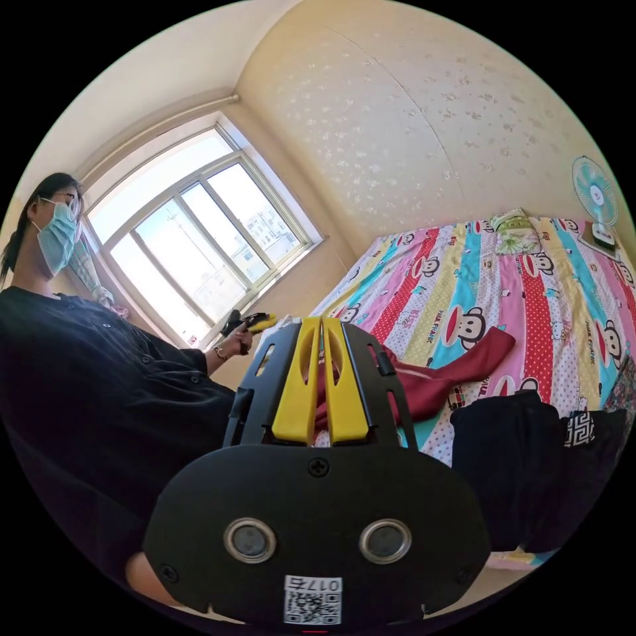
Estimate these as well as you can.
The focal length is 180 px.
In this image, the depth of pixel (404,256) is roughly one hundred seven centimetres.
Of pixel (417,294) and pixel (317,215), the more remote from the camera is pixel (317,215).
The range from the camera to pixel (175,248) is one hundred nineteen centimetres.
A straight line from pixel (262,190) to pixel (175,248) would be ninety-nine centimetres long.
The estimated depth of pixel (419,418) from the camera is forty-one centimetres.
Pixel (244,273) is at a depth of one hundred forty-eight centimetres.
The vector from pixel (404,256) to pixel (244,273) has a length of one hundred twenty-six centimetres.
